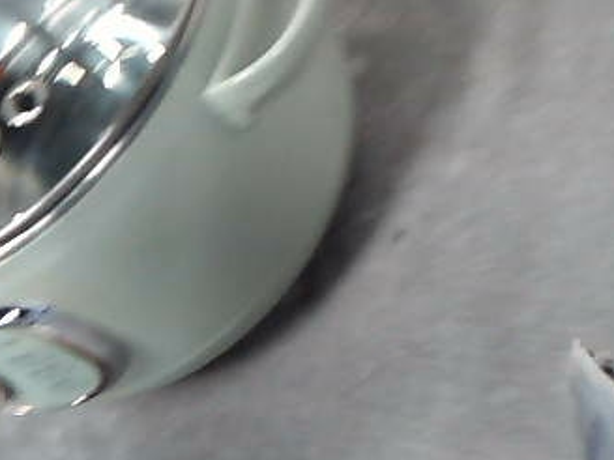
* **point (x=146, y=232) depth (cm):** 29.6
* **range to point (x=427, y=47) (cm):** 41.1
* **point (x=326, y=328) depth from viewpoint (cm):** 36.6
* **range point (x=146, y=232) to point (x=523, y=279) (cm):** 14.7
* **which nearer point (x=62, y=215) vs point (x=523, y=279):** point (x=62, y=215)
